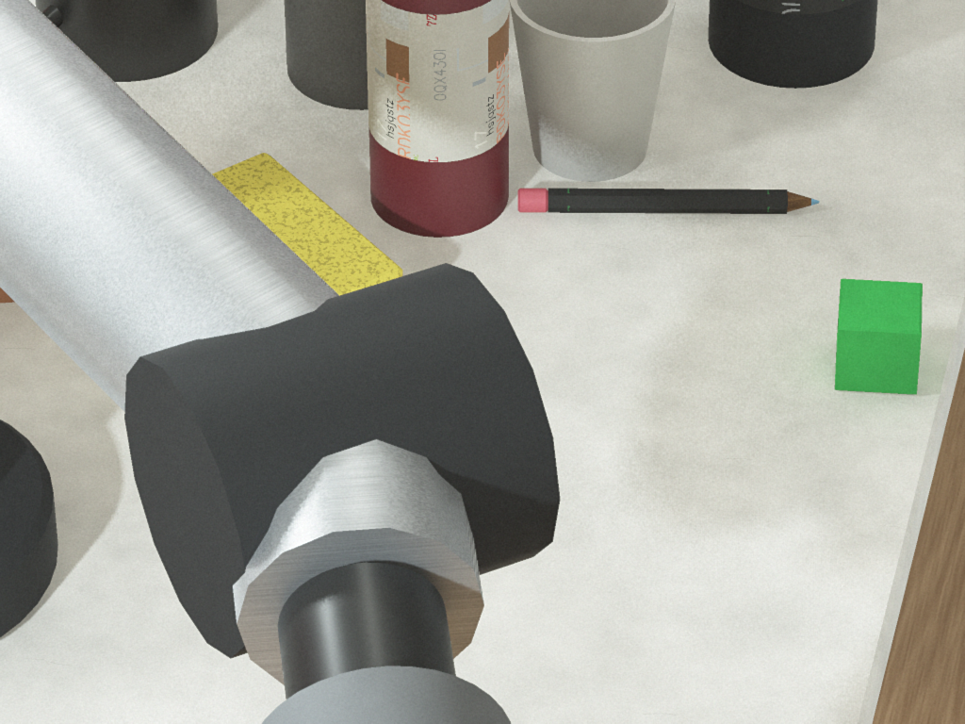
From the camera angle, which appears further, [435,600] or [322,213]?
[322,213]

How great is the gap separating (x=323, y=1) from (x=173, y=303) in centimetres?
49.9

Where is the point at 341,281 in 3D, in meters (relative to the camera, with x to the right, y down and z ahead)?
(-0.058, -0.033, 1.729)

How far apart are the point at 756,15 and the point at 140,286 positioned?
56.4 cm

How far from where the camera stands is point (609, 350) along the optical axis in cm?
173.8

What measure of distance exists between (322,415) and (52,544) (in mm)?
326

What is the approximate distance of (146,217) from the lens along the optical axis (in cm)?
137.6

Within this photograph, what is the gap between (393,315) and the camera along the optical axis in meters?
1.347

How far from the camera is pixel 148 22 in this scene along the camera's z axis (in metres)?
1.870

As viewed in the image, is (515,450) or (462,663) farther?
(462,663)

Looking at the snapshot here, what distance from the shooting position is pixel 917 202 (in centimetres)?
181.6

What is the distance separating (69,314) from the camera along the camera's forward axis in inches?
54.51

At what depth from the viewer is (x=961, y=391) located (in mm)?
2940

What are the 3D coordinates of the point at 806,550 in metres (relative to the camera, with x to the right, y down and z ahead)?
(0.126, 0.073, 1.641)

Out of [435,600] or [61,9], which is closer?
[435,600]

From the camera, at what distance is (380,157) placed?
5.864 feet

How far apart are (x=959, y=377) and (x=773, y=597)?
1.354 meters

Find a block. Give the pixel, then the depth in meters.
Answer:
(878, 337), 1.696 meters
